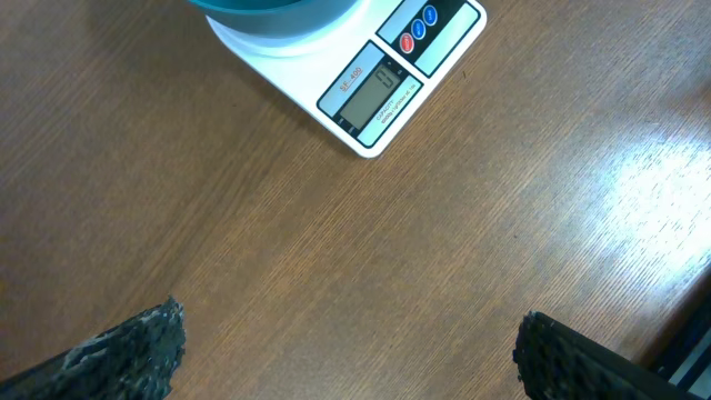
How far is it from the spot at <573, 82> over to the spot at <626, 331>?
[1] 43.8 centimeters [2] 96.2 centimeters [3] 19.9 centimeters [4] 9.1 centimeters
3

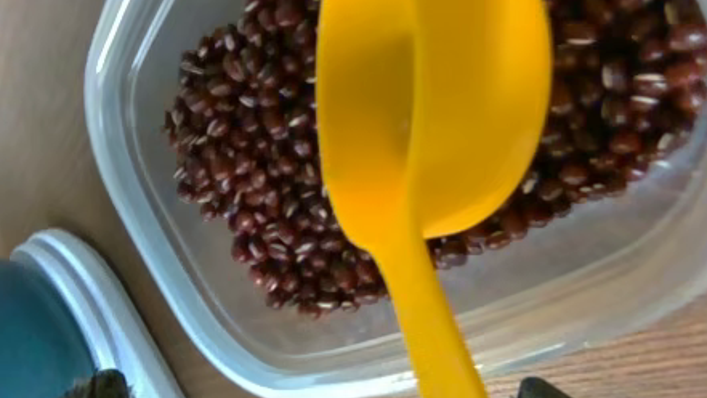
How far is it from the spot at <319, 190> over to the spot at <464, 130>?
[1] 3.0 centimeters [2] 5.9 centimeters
2

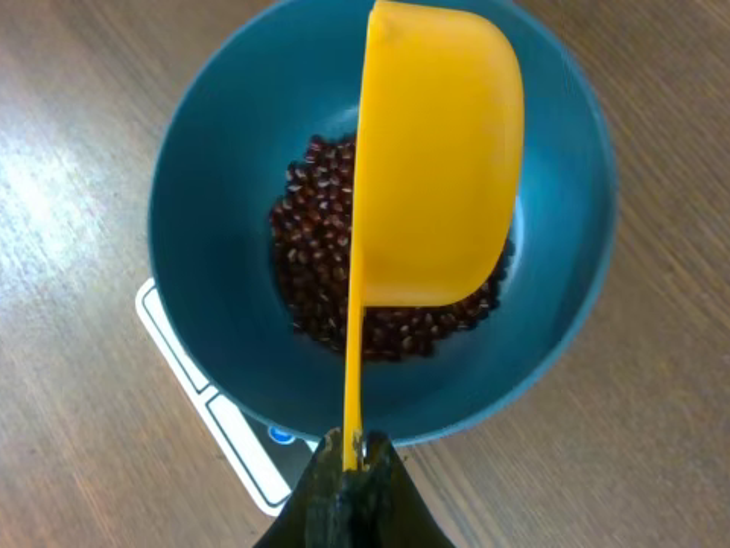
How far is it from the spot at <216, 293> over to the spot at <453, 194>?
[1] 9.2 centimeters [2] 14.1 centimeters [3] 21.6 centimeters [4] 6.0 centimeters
2

